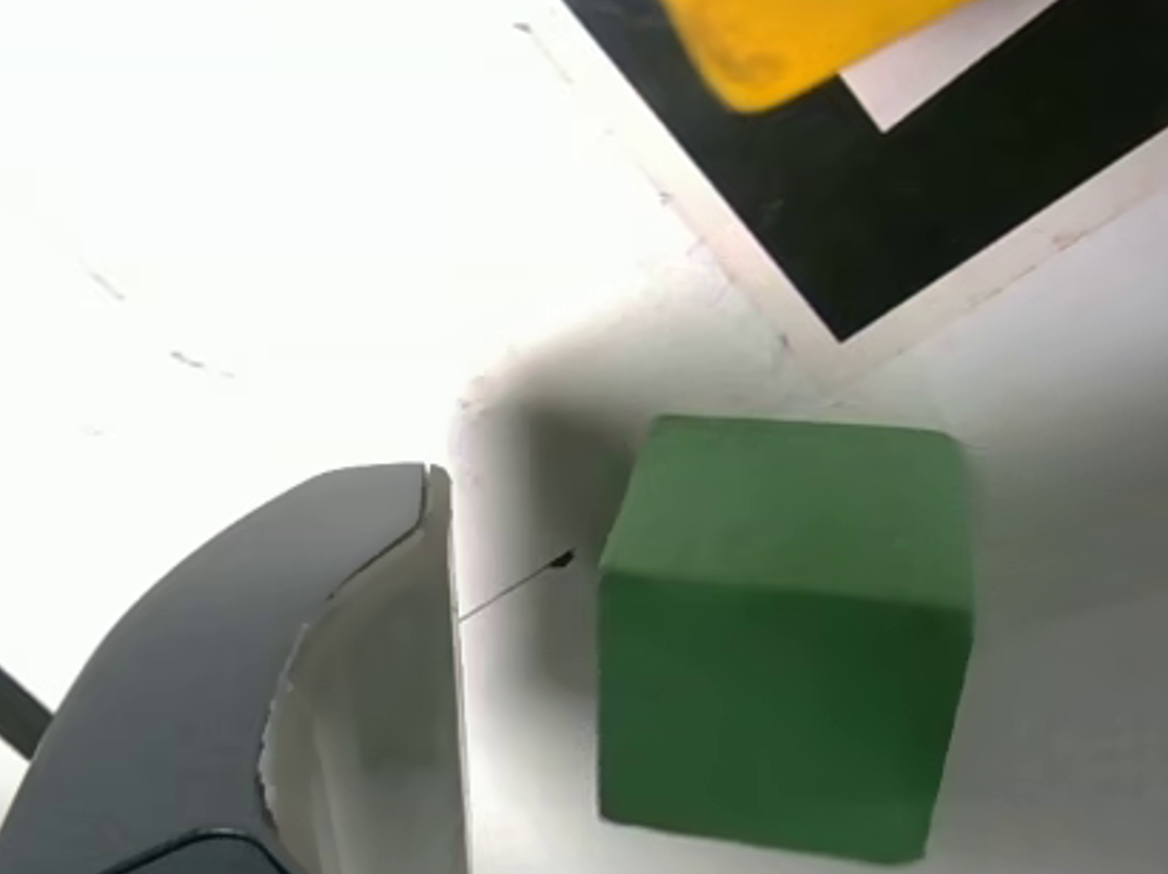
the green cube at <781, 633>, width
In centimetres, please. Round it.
4 centimetres.

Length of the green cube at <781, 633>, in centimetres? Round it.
5 centimetres.

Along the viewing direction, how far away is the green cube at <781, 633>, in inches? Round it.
5 inches.

